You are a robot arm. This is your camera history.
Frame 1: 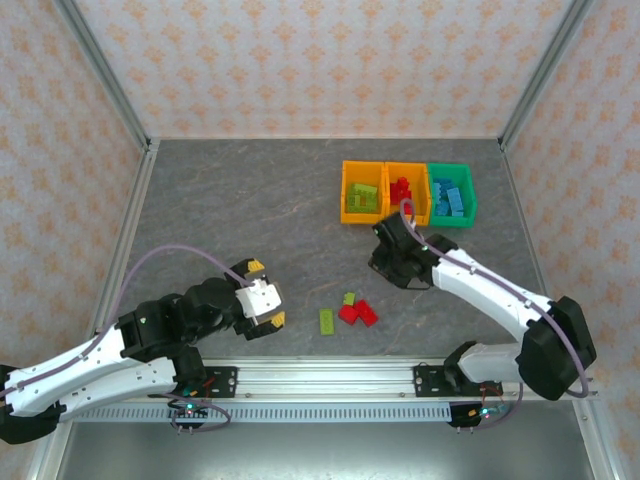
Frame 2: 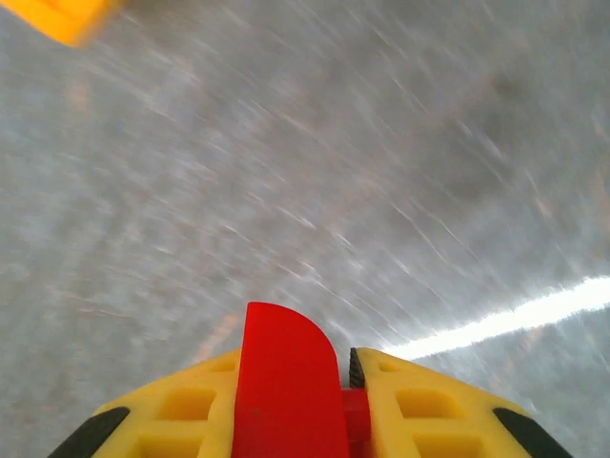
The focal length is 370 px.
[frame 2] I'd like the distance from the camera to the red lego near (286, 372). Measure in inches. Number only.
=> 2.6
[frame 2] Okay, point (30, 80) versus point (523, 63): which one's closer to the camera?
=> point (523, 63)
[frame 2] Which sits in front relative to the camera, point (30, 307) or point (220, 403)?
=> point (220, 403)
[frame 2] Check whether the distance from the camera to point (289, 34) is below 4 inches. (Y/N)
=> N
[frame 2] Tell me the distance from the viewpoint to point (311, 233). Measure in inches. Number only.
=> 7.4
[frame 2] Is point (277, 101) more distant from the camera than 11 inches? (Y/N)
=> N
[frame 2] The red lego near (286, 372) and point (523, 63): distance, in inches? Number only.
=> 5.6
